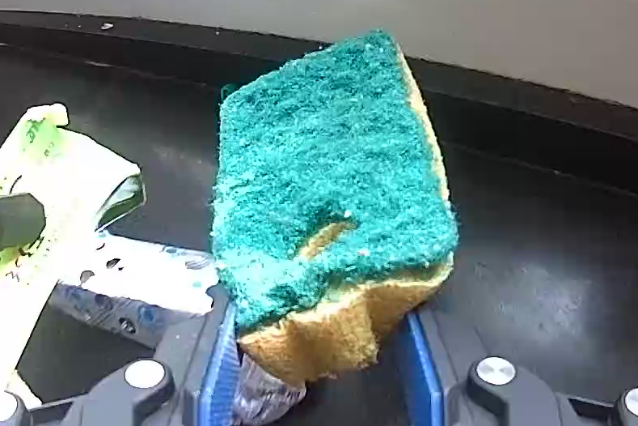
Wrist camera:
[request] How far off is the green-and-yellow sponge from whoever took this picture?
[reply] 103 millimetres
[request] Before the grasp: does the green-and-yellow sponge fit within a 29 millimetres grip aperture? Reply YES or NO.
[reply] NO
